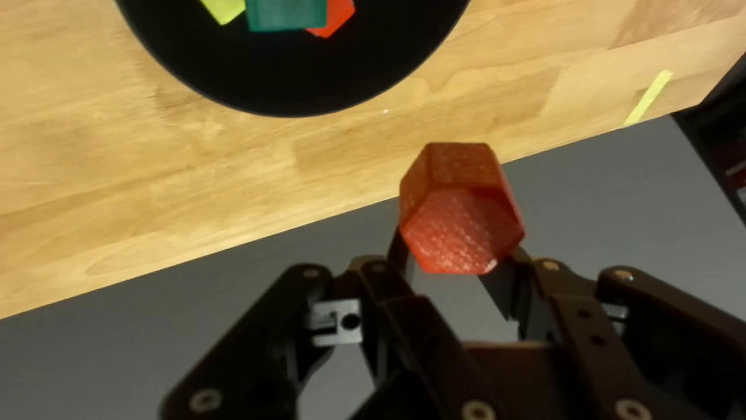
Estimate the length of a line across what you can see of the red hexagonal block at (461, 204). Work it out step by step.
Actual size ≈ 4.4 cm
Endpoints: (461, 143), (461, 274)
Size in the image = 274 - 143 = 131 px
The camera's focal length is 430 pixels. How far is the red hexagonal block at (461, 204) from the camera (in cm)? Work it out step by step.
Depth = focal length × actual size / size in the image = 430 × 4.4 / 131 = 14.4 cm
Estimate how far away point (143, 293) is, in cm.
71.1
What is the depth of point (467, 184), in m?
0.127
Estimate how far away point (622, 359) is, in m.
0.081
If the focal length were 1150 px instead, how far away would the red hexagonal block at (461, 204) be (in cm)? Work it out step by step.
Depth = focal length × actual size / size in the image = 1150 × 4.4 / 131 = 38.6 cm
